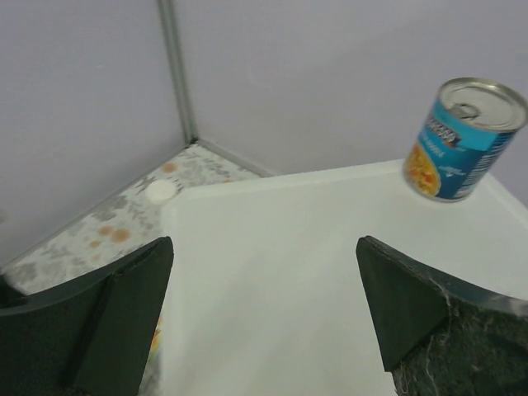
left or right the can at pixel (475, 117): right
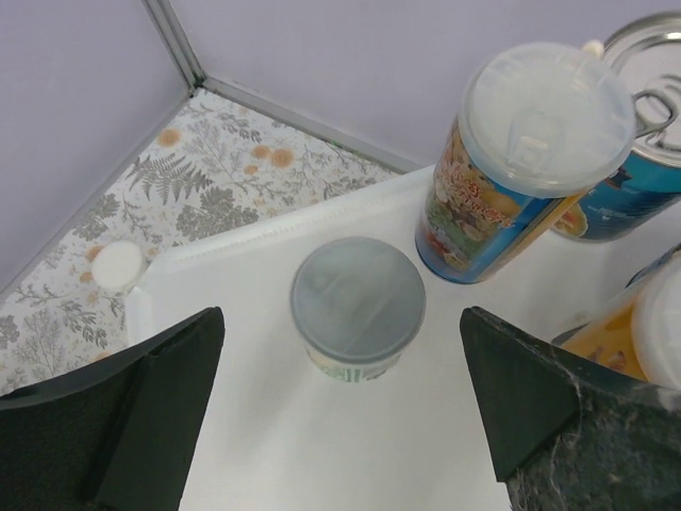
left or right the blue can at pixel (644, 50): right
